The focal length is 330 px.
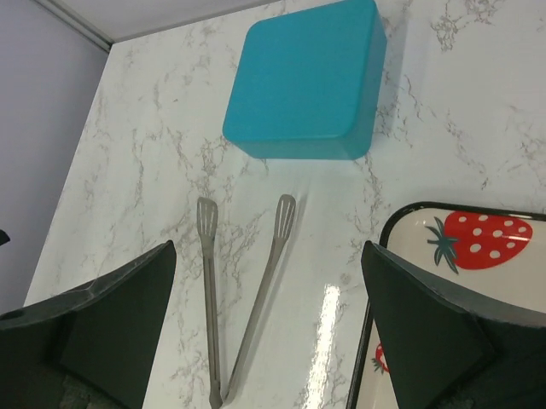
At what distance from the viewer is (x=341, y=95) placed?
0.366 m

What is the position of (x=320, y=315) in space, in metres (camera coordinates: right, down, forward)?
(0.056, 0.127, 0.382)

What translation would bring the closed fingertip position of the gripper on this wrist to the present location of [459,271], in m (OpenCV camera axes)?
(0.185, 0.044, 0.173)

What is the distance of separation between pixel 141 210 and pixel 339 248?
1.205 ft

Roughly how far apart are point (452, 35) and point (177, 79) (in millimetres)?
462

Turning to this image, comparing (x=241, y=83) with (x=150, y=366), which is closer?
(x=150, y=366)

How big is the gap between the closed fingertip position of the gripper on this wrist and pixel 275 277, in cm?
28.3

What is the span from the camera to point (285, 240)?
428 millimetres

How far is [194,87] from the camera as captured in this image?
0.602 metres

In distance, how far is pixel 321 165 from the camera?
0.431 m

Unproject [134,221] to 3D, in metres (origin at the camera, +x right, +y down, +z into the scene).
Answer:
(-0.242, 0.028, 0.587)

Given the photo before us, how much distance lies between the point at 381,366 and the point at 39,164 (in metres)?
0.805

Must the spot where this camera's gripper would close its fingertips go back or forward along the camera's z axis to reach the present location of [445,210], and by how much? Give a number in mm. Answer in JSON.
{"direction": "forward", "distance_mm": 183}

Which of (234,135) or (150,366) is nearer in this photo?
(150,366)

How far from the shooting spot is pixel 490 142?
0.341 m

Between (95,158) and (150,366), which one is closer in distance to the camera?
(150,366)

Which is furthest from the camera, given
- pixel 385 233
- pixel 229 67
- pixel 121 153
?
pixel 121 153

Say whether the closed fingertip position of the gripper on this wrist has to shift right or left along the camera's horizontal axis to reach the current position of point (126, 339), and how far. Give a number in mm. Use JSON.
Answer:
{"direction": "left", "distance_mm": 42}

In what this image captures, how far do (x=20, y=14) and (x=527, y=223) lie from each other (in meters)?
0.950

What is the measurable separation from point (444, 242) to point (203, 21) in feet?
1.924

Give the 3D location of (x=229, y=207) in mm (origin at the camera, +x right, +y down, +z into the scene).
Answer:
(-61, 3, 488)

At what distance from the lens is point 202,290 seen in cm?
47.4

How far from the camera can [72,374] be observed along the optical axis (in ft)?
0.240

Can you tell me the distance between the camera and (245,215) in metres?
0.471

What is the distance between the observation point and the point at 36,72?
0.726m

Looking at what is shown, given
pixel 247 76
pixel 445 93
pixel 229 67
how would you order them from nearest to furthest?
pixel 445 93, pixel 247 76, pixel 229 67

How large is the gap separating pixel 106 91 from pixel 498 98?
75.5 centimetres
